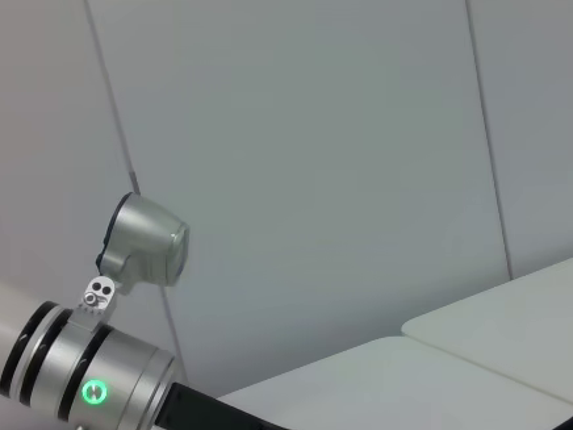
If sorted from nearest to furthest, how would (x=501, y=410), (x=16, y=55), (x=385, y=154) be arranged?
1. (x=501, y=410)
2. (x=16, y=55)
3. (x=385, y=154)

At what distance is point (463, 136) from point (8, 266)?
1.655ft

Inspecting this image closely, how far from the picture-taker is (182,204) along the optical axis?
2.656ft

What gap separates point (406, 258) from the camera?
90.6cm

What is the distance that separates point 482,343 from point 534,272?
0.208 meters

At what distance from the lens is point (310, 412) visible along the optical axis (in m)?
0.700

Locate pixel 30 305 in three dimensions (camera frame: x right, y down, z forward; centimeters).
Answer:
(-14.6, 5.2, 46.6)

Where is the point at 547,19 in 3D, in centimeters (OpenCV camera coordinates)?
(30.5, -22.9, 92.3)

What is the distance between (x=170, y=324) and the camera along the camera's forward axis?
82.4 centimetres

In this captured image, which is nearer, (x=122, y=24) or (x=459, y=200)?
(x=122, y=24)

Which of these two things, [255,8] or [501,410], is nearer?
[501,410]

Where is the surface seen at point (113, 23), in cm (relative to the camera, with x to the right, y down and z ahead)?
(-16.2, -18.1, 76.2)

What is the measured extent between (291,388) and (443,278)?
258 mm

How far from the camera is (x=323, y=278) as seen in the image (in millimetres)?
874

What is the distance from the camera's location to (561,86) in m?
0.943

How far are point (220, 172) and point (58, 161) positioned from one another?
15.6 cm

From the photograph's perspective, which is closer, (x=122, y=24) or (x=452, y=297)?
(x=122, y=24)

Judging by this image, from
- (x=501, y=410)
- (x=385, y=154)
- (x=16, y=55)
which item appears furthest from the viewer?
(x=385, y=154)

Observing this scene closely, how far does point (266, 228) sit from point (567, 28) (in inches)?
17.07

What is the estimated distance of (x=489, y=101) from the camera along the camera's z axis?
91.4 centimetres

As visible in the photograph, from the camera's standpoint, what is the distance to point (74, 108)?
0.761m

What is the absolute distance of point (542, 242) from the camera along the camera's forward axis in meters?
0.965

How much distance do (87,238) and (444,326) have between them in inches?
14.70
